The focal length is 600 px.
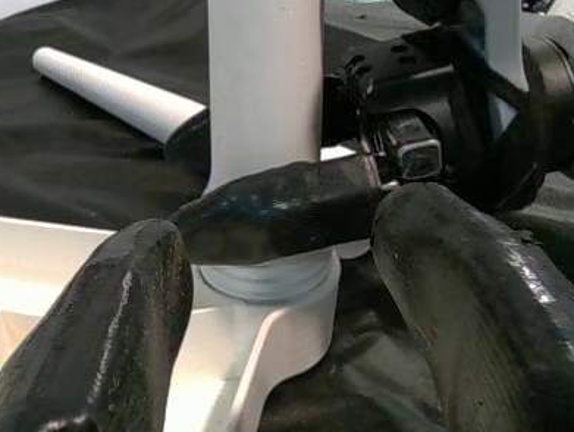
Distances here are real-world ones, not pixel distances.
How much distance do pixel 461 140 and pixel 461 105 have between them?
1.1 centimetres

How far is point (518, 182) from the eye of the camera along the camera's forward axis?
19.8 cm

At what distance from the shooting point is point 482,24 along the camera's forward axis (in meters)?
0.18

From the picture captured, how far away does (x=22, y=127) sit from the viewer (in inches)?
13.98

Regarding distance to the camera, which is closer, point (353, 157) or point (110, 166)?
point (353, 157)

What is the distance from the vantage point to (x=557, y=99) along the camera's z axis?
19.5cm

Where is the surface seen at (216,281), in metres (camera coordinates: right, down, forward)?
(-0.023, 0.021, 0.196)

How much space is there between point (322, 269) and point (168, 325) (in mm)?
119

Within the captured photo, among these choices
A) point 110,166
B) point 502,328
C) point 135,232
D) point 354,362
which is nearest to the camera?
point 502,328

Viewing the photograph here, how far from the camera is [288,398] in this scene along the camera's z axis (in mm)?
195

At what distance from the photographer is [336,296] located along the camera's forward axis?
0.21 m

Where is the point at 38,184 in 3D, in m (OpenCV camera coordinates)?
(-0.129, -0.016, 0.300)

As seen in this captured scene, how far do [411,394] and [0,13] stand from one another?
0.61 metres

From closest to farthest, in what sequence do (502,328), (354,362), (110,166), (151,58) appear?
(502,328)
(354,362)
(110,166)
(151,58)

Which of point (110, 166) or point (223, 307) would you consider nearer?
point (223, 307)

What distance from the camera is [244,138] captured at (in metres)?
0.18

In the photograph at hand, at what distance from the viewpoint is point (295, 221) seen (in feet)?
0.56

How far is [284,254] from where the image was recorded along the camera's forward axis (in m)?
0.18

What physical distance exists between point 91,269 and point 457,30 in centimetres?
15.6

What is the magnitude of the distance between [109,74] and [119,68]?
0.09m

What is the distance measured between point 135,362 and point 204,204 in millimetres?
118

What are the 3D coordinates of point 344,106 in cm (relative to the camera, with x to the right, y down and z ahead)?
(1.9, -3.8, 20.4)

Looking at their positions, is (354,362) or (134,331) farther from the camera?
(354,362)
